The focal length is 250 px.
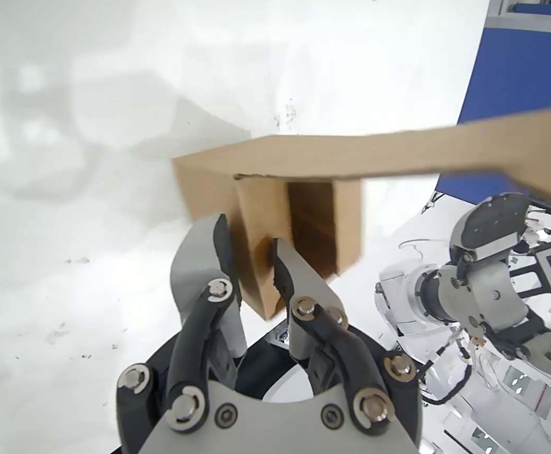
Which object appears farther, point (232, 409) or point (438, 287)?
point (438, 287)

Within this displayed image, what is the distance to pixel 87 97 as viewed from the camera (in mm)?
133

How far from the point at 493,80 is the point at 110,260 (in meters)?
1.152

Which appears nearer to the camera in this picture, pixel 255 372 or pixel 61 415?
pixel 61 415

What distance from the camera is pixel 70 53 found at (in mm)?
121

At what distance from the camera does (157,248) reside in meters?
0.196

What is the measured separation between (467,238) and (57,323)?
12.28 inches

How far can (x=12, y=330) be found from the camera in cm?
15.1

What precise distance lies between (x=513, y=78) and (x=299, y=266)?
1089 mm

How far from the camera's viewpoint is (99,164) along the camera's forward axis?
0.490 feet

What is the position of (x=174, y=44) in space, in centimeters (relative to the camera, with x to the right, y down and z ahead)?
(-5.9, -10.7, 14.8)

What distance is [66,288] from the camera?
6.48 inches

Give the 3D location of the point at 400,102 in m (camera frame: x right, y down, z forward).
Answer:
(0.157, -0.157, 0.315)

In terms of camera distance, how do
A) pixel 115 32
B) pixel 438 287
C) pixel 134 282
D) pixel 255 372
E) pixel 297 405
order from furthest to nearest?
pixel 255 372, pixel 438 287, pixel 134 282, pixel 115 32, pixel 297 405

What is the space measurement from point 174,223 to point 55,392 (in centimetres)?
17.3

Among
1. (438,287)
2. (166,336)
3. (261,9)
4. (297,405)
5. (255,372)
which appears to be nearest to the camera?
(297,405)

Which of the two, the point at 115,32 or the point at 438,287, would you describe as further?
the point at 438,287

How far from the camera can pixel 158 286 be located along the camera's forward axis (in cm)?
21.1

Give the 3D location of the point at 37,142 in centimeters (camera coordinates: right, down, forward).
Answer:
(-12.4, -4.4, 12.7)

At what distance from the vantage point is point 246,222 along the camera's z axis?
0.119 metres

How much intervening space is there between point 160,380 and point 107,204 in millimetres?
133

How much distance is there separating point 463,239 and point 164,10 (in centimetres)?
25.0

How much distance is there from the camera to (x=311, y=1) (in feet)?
0.616
